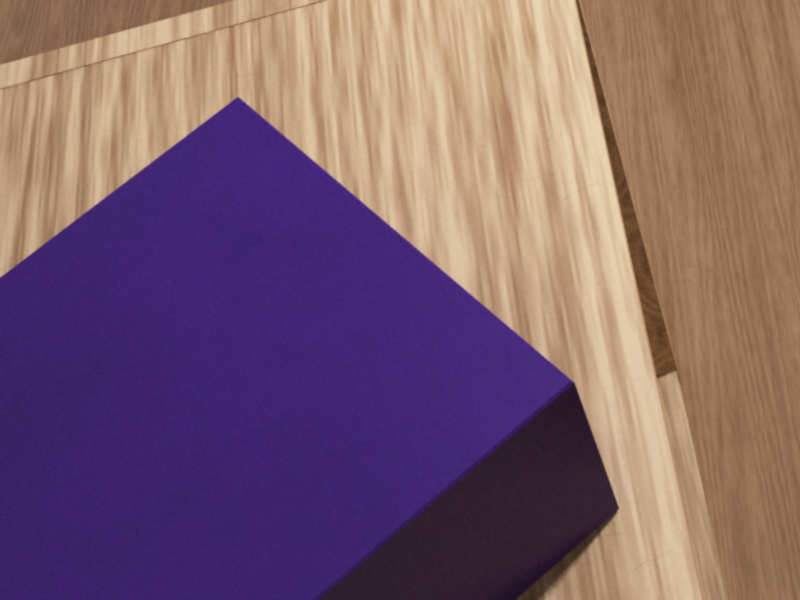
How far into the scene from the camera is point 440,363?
18.41 inches

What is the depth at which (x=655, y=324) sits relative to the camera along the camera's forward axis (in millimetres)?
874

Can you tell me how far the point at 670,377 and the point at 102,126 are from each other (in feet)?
1.215

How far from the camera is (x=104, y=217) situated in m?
0.540

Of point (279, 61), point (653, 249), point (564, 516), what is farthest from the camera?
point (653, 249)

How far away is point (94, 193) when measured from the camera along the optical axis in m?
0.654

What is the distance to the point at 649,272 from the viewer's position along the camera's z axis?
2.754 ft

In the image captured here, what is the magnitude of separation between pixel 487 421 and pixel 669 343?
0.452 meters

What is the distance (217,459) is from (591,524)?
0.115 meters

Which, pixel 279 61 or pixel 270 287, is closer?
pixel 270 287

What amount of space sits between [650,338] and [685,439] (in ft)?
0.185

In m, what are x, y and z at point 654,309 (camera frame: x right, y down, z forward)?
(0.132, 0.005, 0.863)

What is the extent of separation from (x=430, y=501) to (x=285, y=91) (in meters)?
0.261

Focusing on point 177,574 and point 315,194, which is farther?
point 315,194

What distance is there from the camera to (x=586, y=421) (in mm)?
467

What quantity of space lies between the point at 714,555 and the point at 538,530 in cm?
37.7

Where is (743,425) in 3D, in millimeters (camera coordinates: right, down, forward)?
(184, 67, 893)

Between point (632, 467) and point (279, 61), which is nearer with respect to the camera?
point (632, 467)

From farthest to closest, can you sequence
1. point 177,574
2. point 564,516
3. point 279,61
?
point 279,61 → point 564,516 → point 177,574

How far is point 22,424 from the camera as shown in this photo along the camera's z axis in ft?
1.631

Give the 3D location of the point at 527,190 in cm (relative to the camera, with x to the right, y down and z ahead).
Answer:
(4.5, -3.9, 59.2)

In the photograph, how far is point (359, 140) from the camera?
0.631 meters

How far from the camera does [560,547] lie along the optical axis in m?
0.496
